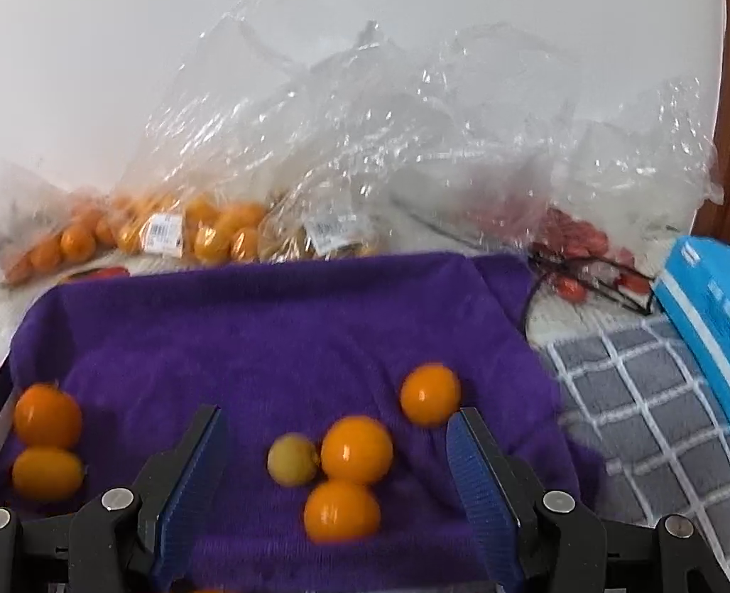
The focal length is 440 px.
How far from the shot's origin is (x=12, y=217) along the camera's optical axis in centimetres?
30.5

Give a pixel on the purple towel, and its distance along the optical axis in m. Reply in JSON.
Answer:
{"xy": [258, 331], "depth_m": 0.294}

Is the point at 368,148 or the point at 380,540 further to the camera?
the point at 368,148

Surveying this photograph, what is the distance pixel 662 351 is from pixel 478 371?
138 millimetres

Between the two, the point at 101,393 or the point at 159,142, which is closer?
the point at 101,393

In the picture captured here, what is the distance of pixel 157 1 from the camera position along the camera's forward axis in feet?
1.089

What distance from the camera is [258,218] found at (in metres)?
0.386

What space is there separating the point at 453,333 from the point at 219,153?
25.8 centimetres

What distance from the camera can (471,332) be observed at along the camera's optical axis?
0.861 ft

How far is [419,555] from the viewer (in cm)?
14.8

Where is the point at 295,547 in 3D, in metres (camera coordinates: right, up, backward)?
(-0.025, -0.095, -0.144)

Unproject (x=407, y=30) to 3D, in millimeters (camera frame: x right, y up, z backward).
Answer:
(45, 255, -365)

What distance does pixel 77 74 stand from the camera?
0.365 metres

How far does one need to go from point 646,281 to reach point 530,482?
332 mm

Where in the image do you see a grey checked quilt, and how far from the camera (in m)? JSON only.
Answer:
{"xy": [684, 458], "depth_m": 0.189}

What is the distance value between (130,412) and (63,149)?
0.377m

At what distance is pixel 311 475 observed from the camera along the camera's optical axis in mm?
194

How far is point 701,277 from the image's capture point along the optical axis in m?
0.239

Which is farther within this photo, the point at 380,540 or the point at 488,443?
the point at 380,540
